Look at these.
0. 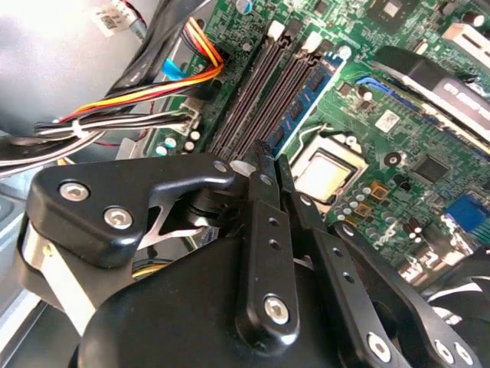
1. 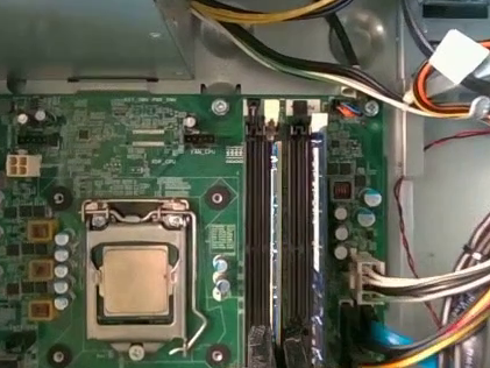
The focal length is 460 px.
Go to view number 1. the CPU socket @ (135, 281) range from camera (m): 0.22
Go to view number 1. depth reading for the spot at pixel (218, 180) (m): 0.22
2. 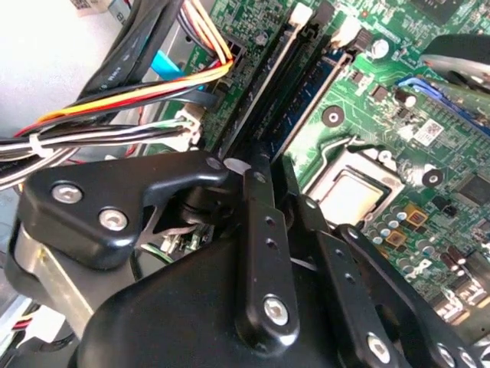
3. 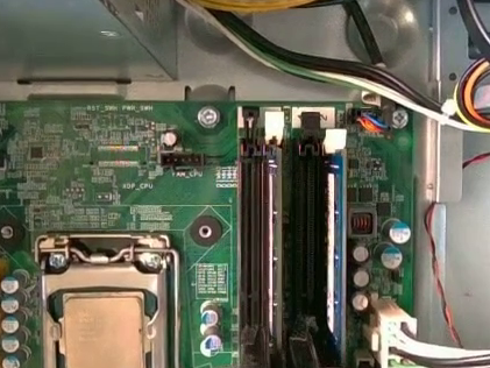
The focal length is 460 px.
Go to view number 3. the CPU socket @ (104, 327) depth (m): 0.17
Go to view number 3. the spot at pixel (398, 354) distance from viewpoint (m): 0.16
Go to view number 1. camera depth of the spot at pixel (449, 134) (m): 0.24
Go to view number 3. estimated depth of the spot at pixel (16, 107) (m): 0.17
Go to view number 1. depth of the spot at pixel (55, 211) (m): 0.22
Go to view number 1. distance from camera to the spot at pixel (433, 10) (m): 0.23
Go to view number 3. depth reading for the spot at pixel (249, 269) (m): 0.17
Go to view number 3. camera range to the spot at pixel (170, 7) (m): 0.16
